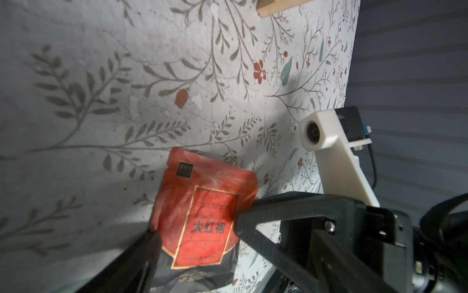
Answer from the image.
Input: You're looking through the wrist camera. How would you move to aim straight at the red sachet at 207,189, in millimetres? Reply in plain English.
Output: The move is 19 mm to the left and 8 mm up.
Input: How much left-right adjustment before the fingers are lined up with the red-orange label at 208,222, in millimetres? Reply in plain English.
Output: From here, 19 mm to the left.
Input: How far does the arm still need to advance before the fingertips are even with the red sachet, in millimetres? Reply in plain English.
Output: That'd be 30 mm.
Input: What distance along the pointing axis separates the jaws from the red-orange label at 208,222, in millimetres? Reply in plain English.
Output: Around 24 mm to go.
